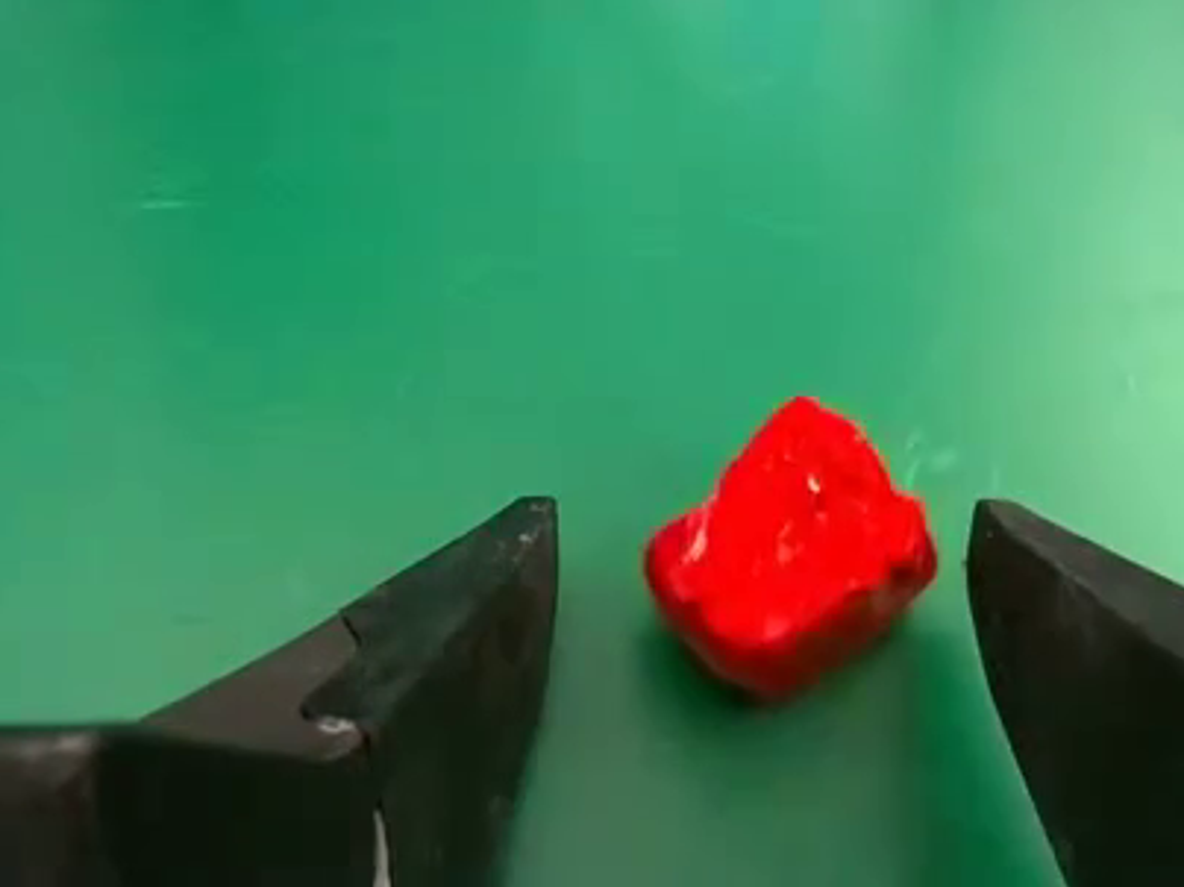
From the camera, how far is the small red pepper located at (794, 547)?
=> It's roughly 10.1 cm from the lens.
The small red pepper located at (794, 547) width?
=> Somewhere near 3.0 cm.
